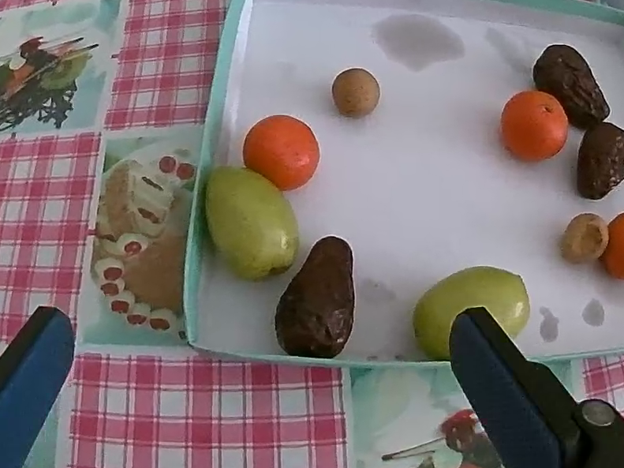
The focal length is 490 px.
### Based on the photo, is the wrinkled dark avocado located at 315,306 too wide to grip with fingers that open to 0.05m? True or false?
False

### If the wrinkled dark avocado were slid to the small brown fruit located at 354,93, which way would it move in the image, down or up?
Up

